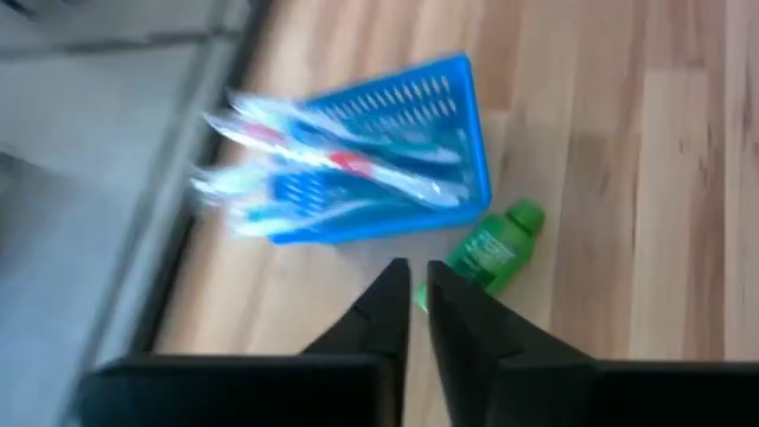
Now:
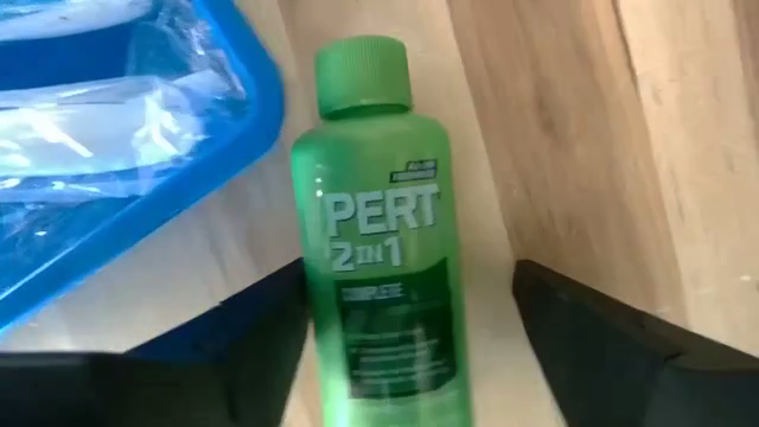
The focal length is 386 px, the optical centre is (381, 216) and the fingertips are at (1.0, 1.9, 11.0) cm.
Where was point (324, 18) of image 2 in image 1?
[521, 185]
